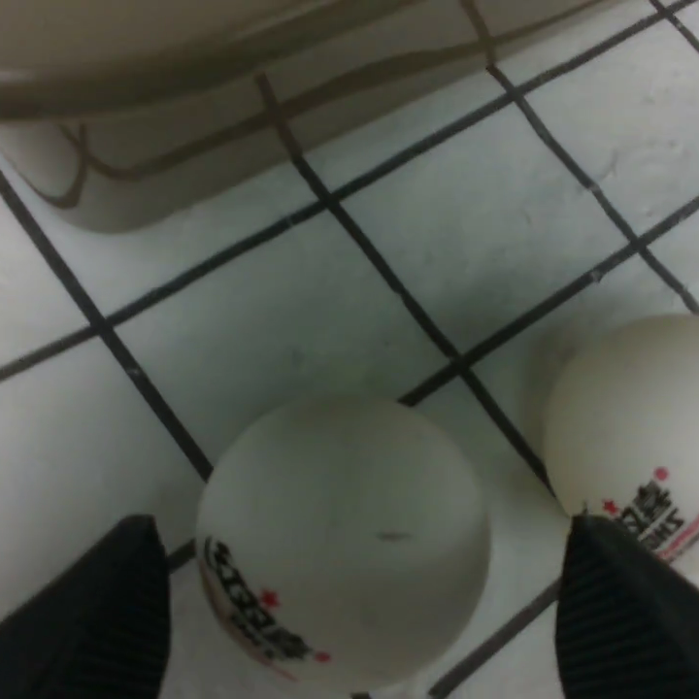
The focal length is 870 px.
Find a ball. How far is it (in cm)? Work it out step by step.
Location: (342, 513)
Opposite edges: (197, 545), (489, 545)
Apparent size = 489 - 197 = 292 px
True size ≈ 3.8 cm
Depth = focal length * true size / apparent size = 870 * 3.8 / 292 = 11.3 cm
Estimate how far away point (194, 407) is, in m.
0.15
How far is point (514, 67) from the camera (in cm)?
18.7
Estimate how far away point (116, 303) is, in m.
0.15
